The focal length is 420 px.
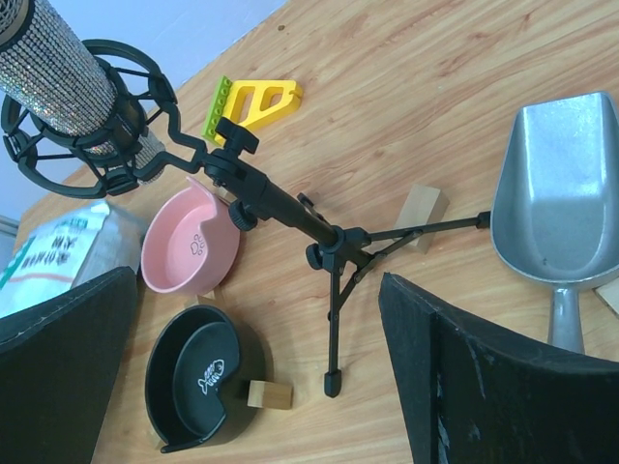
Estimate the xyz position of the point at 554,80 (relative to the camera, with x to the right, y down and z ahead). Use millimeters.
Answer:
(195, -121, 348)

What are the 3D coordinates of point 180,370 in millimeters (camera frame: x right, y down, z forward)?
(-136, 145, 423)

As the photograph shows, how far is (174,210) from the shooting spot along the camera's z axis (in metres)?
0.503

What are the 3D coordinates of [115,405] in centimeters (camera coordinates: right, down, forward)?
(-24.3, 21.8, 49.7)

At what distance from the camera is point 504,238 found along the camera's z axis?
293 mm

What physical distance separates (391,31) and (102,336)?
1.502 feet

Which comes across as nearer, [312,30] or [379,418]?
[379,418]

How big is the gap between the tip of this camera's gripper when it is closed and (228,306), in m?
0.319

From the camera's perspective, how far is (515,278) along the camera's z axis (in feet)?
1.018

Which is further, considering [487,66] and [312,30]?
[312,30]

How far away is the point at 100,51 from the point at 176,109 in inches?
2.38

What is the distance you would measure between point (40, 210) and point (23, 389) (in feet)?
3.138

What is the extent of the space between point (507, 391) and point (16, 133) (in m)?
0.258

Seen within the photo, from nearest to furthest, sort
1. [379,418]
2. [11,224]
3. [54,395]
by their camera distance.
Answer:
[54,395], [379,418], [11,224]

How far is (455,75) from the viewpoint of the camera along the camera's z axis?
1.313 feet

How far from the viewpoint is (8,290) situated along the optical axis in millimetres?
489

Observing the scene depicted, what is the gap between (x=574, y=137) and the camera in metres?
0.303

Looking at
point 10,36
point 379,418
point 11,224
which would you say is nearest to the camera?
point 10,36

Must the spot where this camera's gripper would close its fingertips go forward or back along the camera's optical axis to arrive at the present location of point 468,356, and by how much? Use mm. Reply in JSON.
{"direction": "back", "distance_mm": 64}

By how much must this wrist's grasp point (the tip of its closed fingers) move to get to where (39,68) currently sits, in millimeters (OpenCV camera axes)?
(-91, -84, 10)

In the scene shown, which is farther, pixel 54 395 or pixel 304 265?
pixel 304 265

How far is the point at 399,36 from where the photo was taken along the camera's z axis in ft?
1.498

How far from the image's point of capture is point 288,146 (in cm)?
49.2

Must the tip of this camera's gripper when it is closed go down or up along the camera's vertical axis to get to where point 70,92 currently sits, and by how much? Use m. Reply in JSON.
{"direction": "up", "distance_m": 0.081}

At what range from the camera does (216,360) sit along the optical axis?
403 mm

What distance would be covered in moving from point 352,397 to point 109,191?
246 mm

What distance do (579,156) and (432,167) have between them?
110 millimetres
